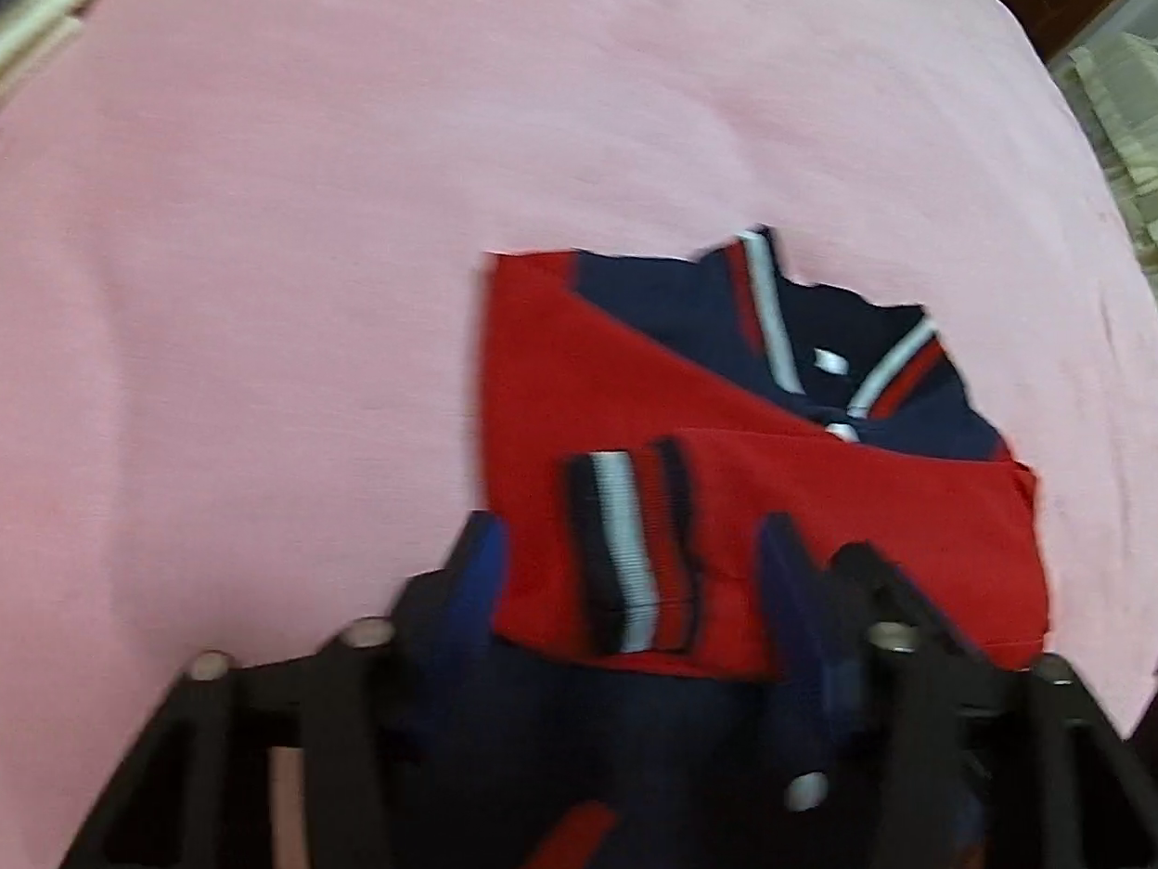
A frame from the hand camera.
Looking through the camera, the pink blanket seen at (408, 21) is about 0.251 metres away.
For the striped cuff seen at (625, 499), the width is 0.037 metres.
